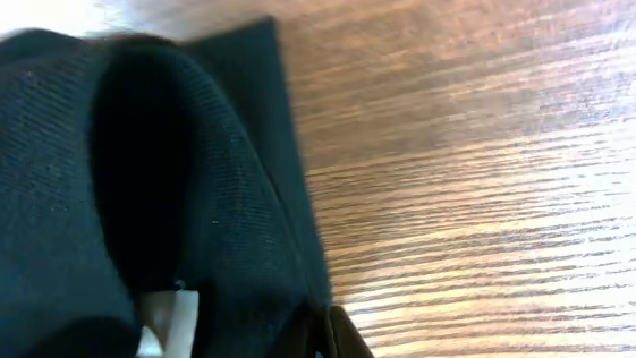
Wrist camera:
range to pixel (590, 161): 0.115 m
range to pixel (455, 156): 0.124 m
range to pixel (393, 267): 0.142 m
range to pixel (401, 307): 0.146 m
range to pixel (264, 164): 0.136 m
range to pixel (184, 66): 0.121 m
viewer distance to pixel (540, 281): 0.130 m
